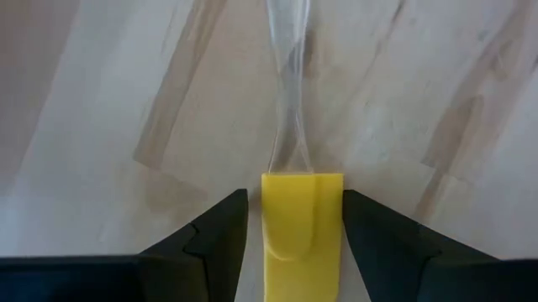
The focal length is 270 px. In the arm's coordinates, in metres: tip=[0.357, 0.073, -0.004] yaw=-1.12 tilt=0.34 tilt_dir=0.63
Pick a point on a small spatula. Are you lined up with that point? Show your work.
Small spatula: pixel (302, 220)
Spot straight below the gripper: (296, 200)
Error right in the picture ≈ 0.001 m
Error up in the picture ≈ -0.004 m
Picture right, in the arm's axes = (cos(yaw), sin(yaw)) = (cos(-1.12), sin(-1.12)) = (0.436, -0.900)
Picture up, in the arm's axes = (-sin(yaw), cos(yaw)) = (0.900, 0.436)
Move = error right × picture right + error up × picture up = 0.001 × (0.436, -0.900) + (-0.004) × (0.900, 0.436) = (-0.003, -0.003) m
New position = tip + move = (0.357, 0.073) + (-0.003, -0.003) = (0.354, 0.070) m
Length of the move = √((-0.003)² + (-0.003)²) = 0.004 m
Lined up (within 0.02 m)? 0.004 < 0.02, so yes
